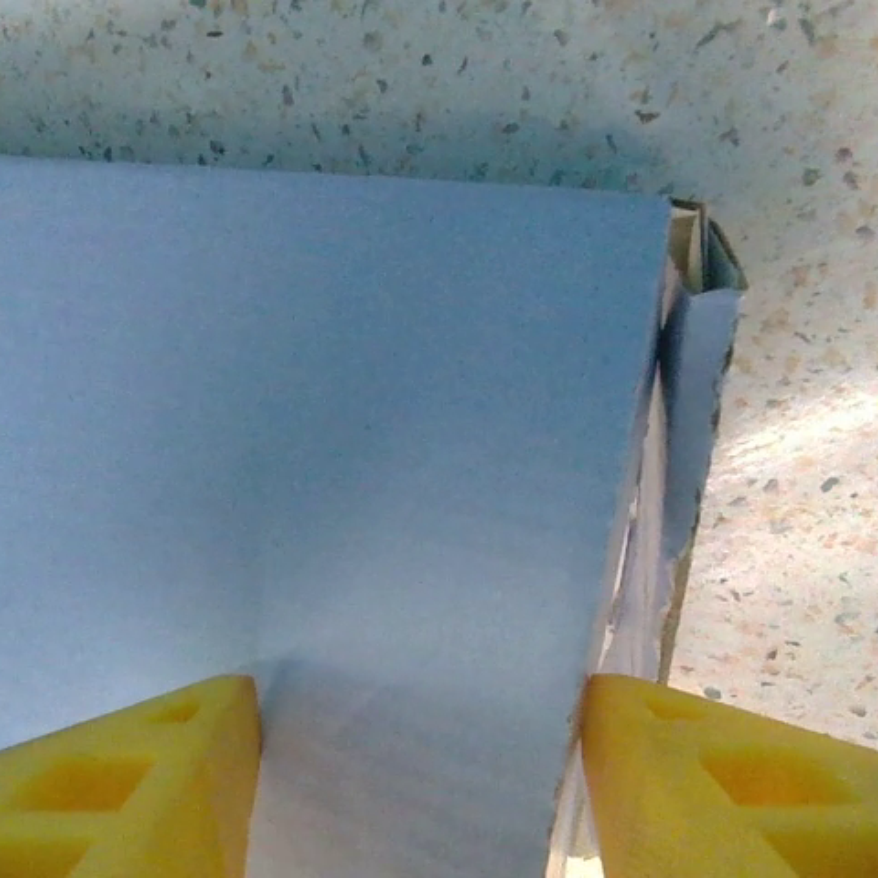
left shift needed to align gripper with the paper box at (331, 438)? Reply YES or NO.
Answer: YES.
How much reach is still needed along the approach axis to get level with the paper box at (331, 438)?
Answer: Looks like 2 cm.
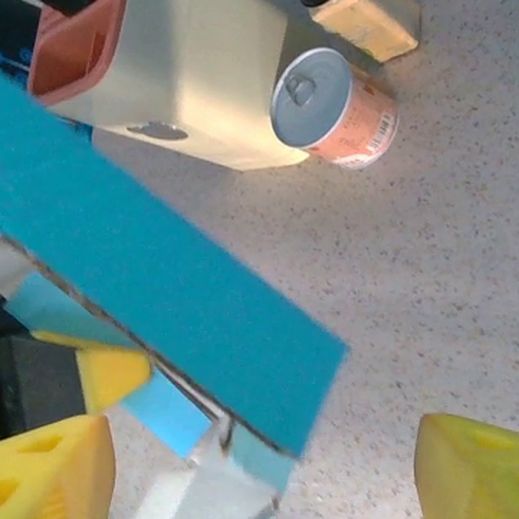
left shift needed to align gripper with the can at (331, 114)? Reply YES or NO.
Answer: NO.
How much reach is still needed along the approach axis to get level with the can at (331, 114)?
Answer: Looks like 32 cm.
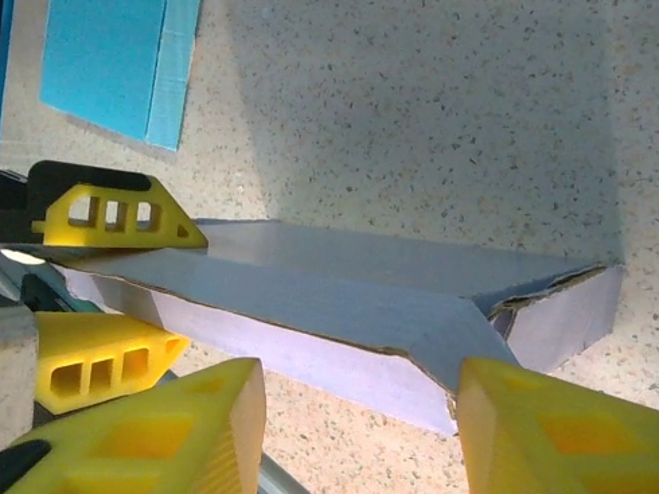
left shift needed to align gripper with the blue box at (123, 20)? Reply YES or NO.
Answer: YES.
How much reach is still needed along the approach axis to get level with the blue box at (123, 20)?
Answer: Looks like 35 cm.
